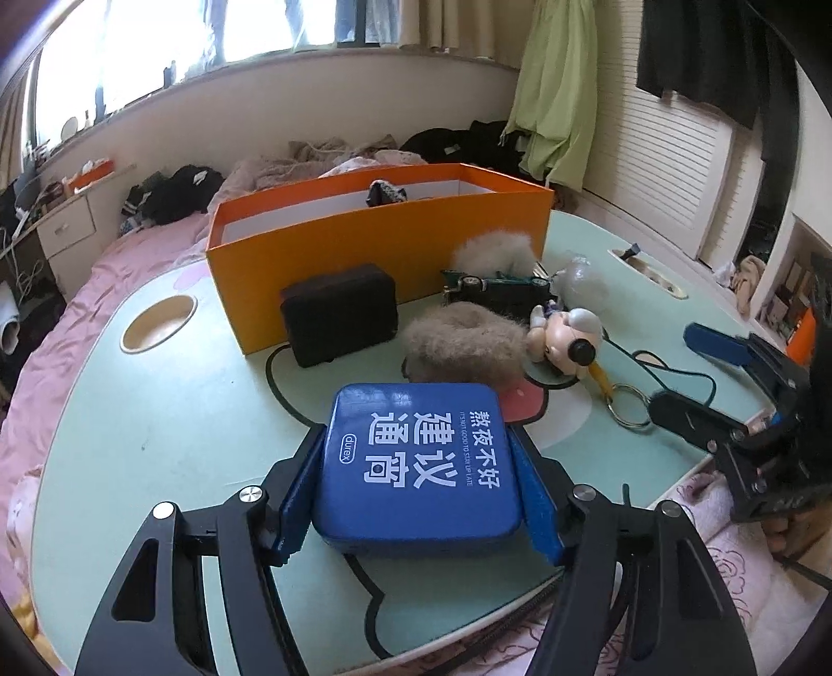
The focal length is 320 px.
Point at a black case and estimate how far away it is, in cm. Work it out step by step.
Location: (333, 315)
Endpoints: (286, 328), (395, 299)
Span in pixels = √((395 − 286)² + (328 − 299)²) = 113 px
True span ≈ 5.7 cm
Depth = focal length × true span ÷ span in pixels = 320 × 5.7 ÷ 113 = 16.1 cm
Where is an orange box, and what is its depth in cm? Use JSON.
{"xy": [275, 238], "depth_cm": 13.3}
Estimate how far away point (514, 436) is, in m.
0.104
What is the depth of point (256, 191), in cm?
88.1
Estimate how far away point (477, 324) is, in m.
0.147
